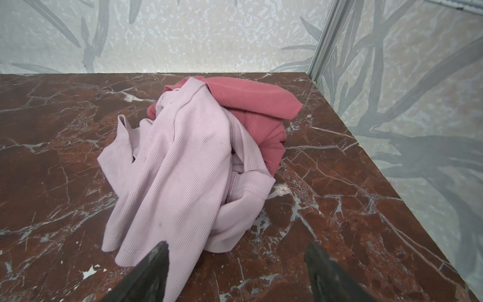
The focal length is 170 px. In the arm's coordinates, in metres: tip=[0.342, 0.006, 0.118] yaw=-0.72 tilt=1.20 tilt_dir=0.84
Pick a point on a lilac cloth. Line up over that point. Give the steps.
Lilac cloth: at (183, 161)
Spot straight below the gripper: (228, 279)
Error right in the image ≈ -0.050 m
Error up in the image ≈ 0.084 m
Image right, in the arm's axes = (cos(yaw), sin(yaw)) = (cos(-0.72), sin(-0.72)) = (0.752, -0.659)
Image up, in the arm's axes = (-sin(yaw), cos(yaw)) = (0.659, 0.752)
Move = error right * image right + error up * image up = -0.050 * (0.752, -0.659) + 0.084 * (0.659, 0.752) = (0.018, 0.096) m
New position = tip + move = (0.342, 0.006) + (0.018, 0.096) = (0.360, 0.102) m
Length of the move = sqrt(0.018^2 + 0.096^2) = 0.098 m
Lined up already (within 0.02 m)? 0.098 >= 0.02, so no
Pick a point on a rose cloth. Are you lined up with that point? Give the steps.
Rose cloth: at (251, 99)
Spot straight below the gripper: (228, 279)
Error right in the image ≈ 0.022 m
Error up in the image ≈ 0.160 m
Image right, in the arm's axes = (cos(yaw), sin(yaw)) = (cos(-0.72), sin(-0.72)) = (0.752, -0.659)
Image up, in the arm's axes = (-sin(yaw), cos(yaw)) = (0.659, 0.752)
Move = error right * image right + error up * image up = 0.022 * (0.752, -0.659) + 0.160 * (0.659, 0.752) = (0.122, 0.106) m
New position = tip + move = (0.342, 0.006) + (0.122, 0.106) = (0.464, 0.112) m
Length of the move = sqrt(0.122^2 + 0.106^2) = 0.162 m
Lined up (within 0.02 m)? 0.162 >= 0.02, so no
